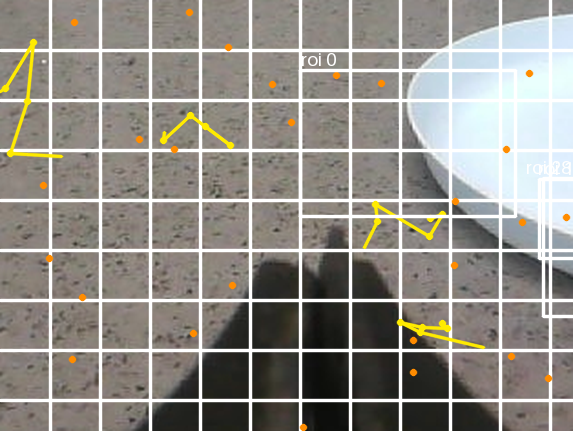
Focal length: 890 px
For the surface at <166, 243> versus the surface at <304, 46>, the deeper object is the surface at <304, 46>.
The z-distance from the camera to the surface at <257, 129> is 0.33 m.
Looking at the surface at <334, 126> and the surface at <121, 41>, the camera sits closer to the surface at <334, 126>.
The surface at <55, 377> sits 0.22 m from the camera.
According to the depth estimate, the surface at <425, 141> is 0.27 m from the camera.
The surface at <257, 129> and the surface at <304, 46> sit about 0.08 m from each other.
